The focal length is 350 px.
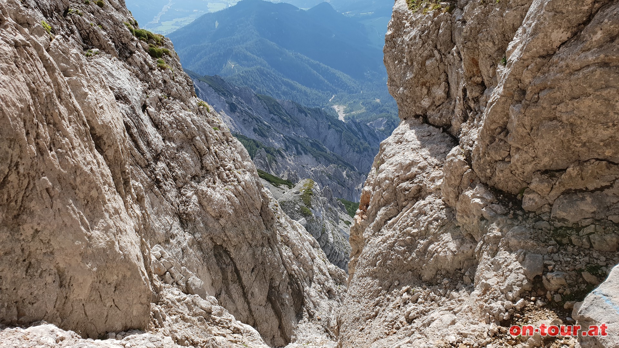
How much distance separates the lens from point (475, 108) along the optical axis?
1427cm

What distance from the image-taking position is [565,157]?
9.55 meters

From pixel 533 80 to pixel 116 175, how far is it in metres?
12.6

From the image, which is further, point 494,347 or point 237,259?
point 237,259

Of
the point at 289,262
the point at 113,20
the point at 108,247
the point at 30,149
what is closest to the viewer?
the point at 30,149

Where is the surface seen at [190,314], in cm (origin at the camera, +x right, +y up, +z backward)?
(-461, -542, -1350)

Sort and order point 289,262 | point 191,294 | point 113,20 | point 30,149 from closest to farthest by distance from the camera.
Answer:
point 30,149 < point 191,294 < point 113,20 < point 289,262

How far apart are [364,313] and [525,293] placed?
7400 millimetres

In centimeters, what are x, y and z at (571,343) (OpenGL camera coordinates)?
(561, -363, -748)

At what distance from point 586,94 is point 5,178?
13.3m

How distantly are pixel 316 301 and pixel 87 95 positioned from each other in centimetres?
2610

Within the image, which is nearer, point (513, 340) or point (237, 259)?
point (513, 340)

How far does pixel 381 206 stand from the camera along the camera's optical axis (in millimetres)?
17359

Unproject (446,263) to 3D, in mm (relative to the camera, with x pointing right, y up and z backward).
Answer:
(4927, -3225, -12531)

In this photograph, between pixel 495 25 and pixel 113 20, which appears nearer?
pixel 495 25

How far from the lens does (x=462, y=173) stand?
13016 millimetres

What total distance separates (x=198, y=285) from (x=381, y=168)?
421 inches

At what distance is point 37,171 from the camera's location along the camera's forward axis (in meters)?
7.63

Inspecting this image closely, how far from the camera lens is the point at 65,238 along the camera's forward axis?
7949 mm

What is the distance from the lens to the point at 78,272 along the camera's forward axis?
8.23 m

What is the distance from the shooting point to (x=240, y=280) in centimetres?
2528

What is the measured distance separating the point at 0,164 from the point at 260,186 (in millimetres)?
24928

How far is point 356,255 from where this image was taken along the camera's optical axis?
20812mm
